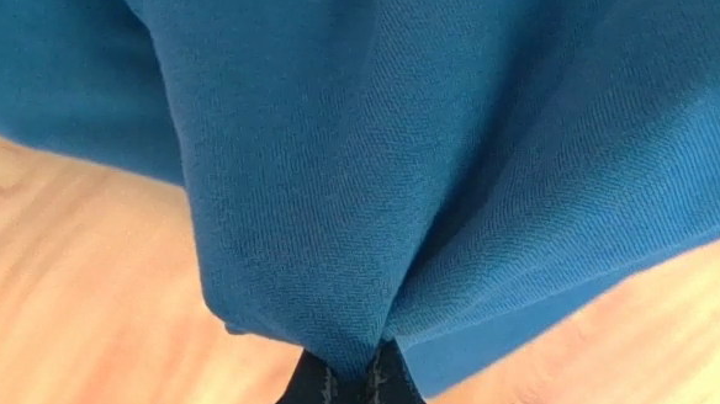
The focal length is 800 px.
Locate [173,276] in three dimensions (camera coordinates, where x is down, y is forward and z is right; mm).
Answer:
(24, 250, -59)

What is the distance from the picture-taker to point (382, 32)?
13.6 cm

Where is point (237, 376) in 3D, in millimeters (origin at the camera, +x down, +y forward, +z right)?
(61, 277, -43)

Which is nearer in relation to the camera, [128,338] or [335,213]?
[335,213]

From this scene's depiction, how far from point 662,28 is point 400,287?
0.058 m

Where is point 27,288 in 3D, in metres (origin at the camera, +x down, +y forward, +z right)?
(0.027, 0.244, -0.102)

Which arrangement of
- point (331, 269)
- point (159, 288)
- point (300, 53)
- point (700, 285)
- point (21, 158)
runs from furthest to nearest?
point (700, 285) → point (159, 288) → point (21, 158) → point (300, 53) → point (331, 269)

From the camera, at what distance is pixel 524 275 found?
128 millimetres

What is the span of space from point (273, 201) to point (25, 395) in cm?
18.3

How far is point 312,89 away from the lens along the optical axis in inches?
5.41

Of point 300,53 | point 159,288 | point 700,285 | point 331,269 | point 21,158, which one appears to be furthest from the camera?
point 700,285

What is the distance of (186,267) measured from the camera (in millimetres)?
249

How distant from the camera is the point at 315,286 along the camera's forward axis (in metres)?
0.120

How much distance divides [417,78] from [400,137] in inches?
0.43

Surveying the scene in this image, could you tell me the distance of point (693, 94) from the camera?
0.119 meters

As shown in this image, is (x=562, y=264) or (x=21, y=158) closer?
(x=562, y=264)

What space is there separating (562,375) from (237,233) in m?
0.210

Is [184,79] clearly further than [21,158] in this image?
No

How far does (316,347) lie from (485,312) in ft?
0.098

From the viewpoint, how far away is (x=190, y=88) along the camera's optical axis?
137mm

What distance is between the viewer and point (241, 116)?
13.5cm

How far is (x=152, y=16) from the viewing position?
0.481 feet

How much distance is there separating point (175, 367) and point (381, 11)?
172 millimetres
